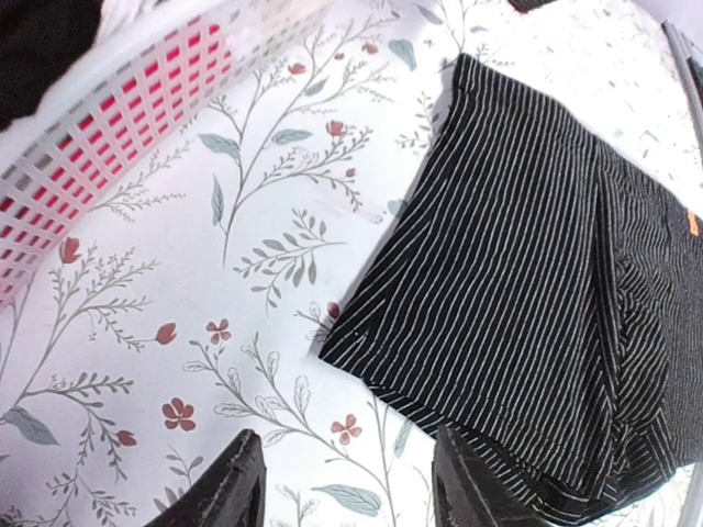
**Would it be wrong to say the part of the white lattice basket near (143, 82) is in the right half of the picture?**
Yes

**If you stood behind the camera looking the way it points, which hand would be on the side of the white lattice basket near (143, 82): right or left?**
Left

